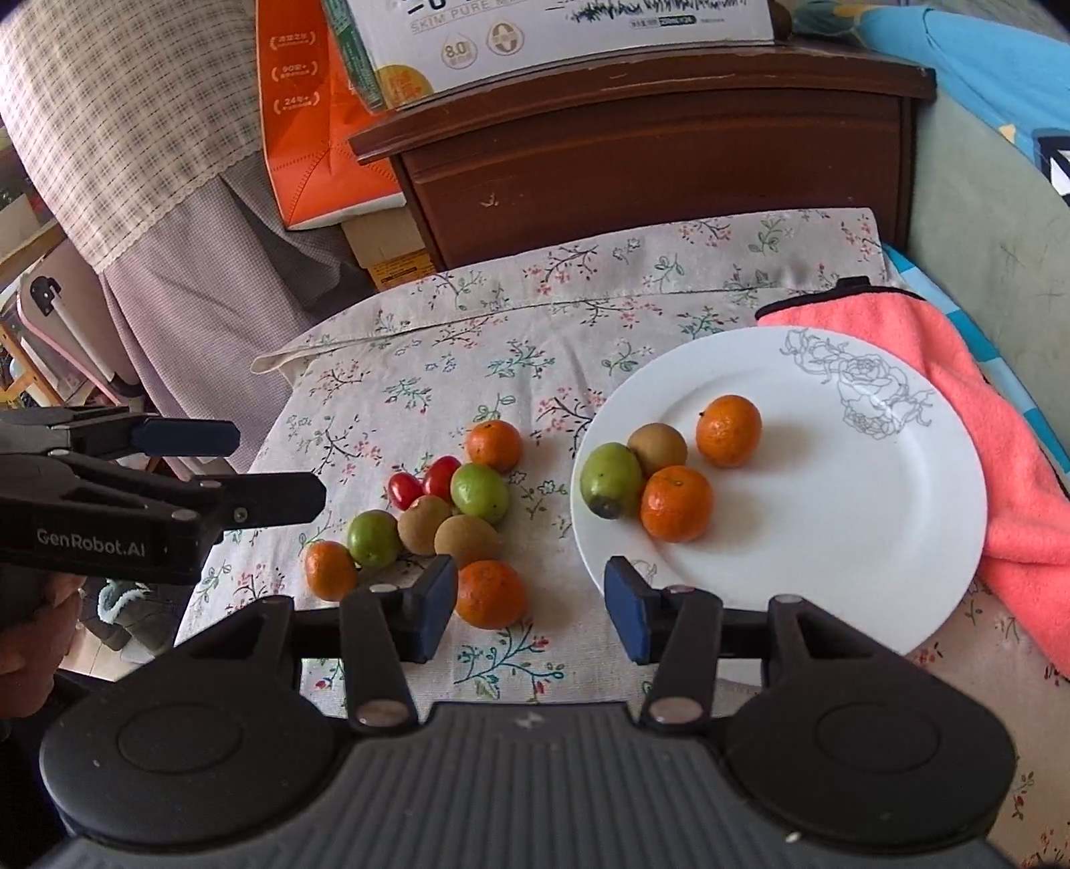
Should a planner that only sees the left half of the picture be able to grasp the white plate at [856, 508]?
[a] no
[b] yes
[a] no
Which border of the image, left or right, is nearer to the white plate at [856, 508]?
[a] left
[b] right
[b] right
